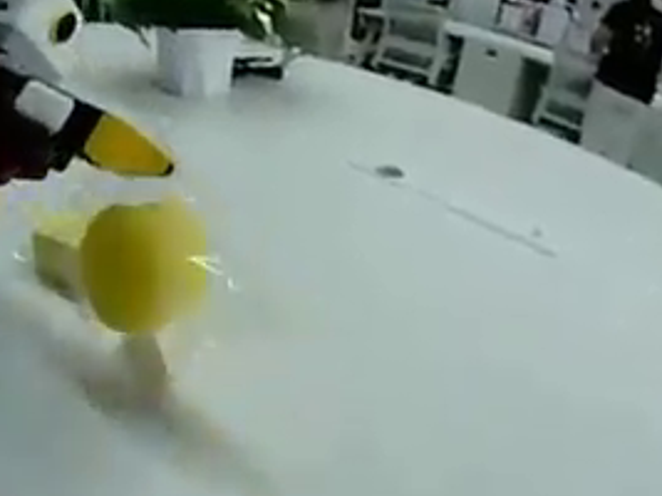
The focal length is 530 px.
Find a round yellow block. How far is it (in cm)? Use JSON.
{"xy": [145, 279], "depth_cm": 27.2}
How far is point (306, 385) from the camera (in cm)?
35.1
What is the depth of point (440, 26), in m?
2.92
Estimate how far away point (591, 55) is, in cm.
240.6
